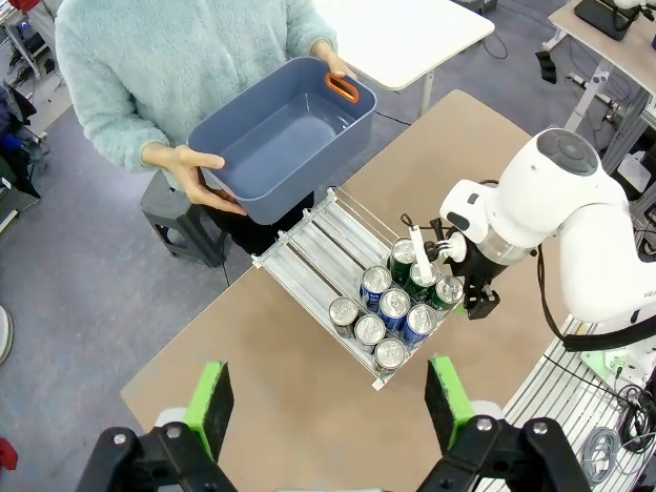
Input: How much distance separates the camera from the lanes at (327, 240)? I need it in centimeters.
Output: 82.5 centimeters
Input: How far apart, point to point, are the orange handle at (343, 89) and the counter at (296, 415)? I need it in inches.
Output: 24.5 inches
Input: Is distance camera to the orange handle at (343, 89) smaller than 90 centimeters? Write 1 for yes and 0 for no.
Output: 1
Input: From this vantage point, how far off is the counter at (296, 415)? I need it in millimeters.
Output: 685 millimeters
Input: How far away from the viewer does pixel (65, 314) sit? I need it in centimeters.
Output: 173.0 centimeters
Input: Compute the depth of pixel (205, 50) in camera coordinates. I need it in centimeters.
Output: 57.8 centimeters
